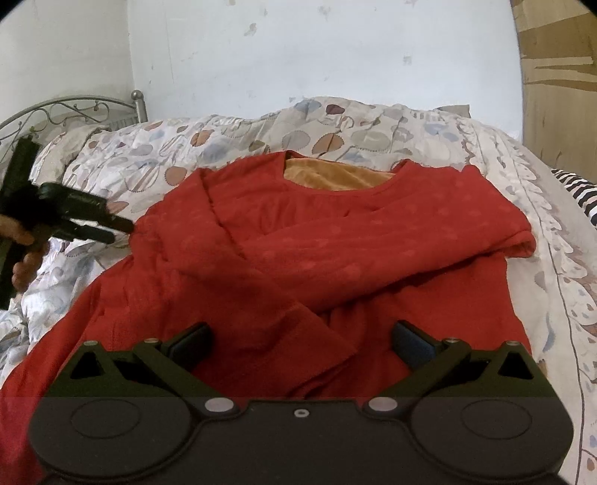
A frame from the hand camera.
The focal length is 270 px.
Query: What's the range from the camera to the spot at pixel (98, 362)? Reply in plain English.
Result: From the viewpoint of this photo, the spot at pixel (98, 362) is 6.3 cm away.
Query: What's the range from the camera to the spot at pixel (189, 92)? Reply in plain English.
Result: From the viewpoint of this photo, the spot at pixel (189, 92) is 134.0 cm away.
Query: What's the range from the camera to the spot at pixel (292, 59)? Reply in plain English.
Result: From the viewpoint of this photo, the spot at pixel (292, 59) is 111.3 cm away.
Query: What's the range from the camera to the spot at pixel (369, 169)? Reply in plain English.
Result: From the viewpoint of this photo, the spot at pixel (369, 169) is 33.8 cm away.
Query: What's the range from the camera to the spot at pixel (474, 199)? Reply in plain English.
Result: From the viewpoint of this photo, the spot at pixel (474, 199) is 23.0 cm away.
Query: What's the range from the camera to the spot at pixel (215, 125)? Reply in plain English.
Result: From the viewpoint of this photo, the spot at pixel (215, 125) is 56.1 cm away.
